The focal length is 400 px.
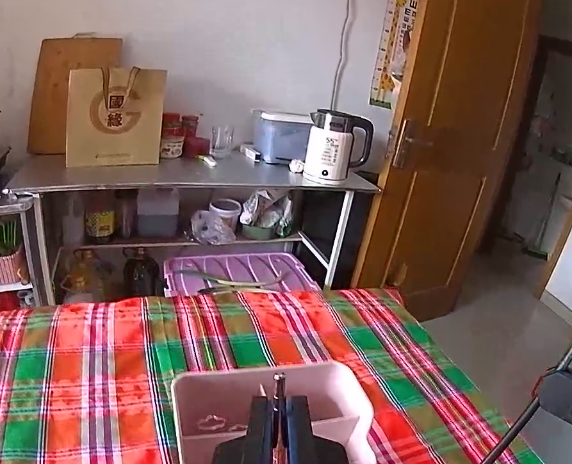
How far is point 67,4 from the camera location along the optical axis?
3.617 ft

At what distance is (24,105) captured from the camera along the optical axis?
3.870ft

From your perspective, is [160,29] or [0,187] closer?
[0,187]

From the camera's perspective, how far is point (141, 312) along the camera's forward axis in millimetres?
542

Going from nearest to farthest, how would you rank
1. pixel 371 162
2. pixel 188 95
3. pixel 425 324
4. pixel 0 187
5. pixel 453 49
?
pixel 0 187 → pixel 453 49 → pixel 188 95 → pixel 371 162 → pixel 425 324

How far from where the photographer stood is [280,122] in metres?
1.388

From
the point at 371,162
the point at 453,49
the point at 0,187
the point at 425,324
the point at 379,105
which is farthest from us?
the point at 425,324

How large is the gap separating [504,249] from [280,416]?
3866mm

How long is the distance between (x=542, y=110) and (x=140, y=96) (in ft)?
11.040

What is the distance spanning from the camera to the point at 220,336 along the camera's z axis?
20.80 inches

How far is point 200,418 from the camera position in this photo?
0.284m

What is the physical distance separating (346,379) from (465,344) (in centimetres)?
184.1

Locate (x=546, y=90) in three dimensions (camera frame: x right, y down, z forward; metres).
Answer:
(2.306, -1.402, 2.842)

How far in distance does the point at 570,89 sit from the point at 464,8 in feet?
7.683

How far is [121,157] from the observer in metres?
1.178

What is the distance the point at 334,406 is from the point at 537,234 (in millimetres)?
4093

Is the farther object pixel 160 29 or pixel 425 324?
pixel 425 324

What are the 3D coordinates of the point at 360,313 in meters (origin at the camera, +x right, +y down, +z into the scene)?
(0.126, 0.135, 0.647)

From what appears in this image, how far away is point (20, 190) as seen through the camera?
0.908 metres

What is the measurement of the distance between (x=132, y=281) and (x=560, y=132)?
3827 millimetres

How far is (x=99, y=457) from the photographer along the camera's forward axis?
1.031 ft

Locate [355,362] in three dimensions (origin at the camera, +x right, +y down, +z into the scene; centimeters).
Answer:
(10.0, 18.3, 52.9)
